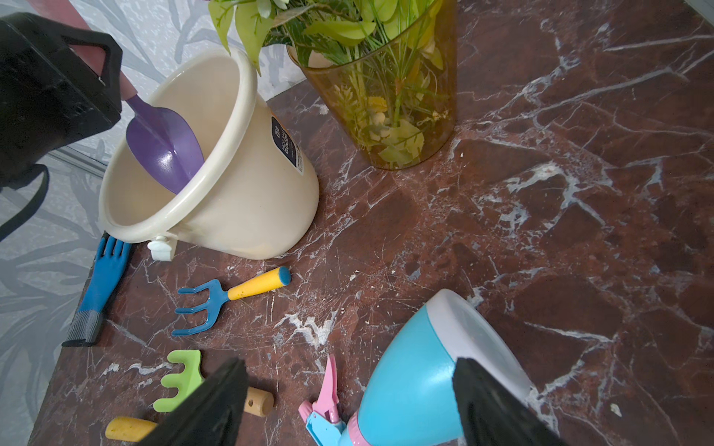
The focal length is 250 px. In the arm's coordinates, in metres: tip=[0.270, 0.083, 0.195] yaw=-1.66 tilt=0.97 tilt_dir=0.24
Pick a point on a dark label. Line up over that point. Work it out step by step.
Dark label: pixel (291, 151)
Where the gripper would land: (414, 359)
Offset right in the picture ≈ -0.121 m
Offset up in the picture ≈ 0.208 m
Picture right, in the arm's axes = (cos(yaw), sin(yaw)) = (cos(-1.66), sin(-1.66)) = (-0.089, -0.996)
Picture up, in the arm's axes = (-sin(yaw), cos(yaw)) = (0.996, -0.089)
Move = offset right × picture right + offset up × picture up = -0.121 × (-0.089, -0.996) + 0.208 × (0.996, -0.089) = (0.218, 0.102) m
New position = tip + move = (0.270, 0.083) + (0.218, 0.102) = (0.488, 0.185) m
Length of the move = √(0.218² + 0.102²) = 0.241 m
Lined up already (within 0.02 m)? 0.241 ≥ 0.02, so no
